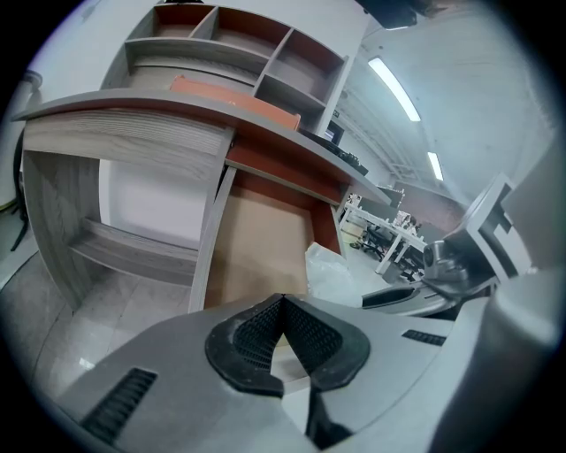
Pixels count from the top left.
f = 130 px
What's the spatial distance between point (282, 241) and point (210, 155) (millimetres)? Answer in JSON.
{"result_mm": 166}
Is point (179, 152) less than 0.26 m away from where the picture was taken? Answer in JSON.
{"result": true}
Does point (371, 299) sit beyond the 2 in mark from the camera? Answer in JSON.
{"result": true}
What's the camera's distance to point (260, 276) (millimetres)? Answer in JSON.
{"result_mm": 178}
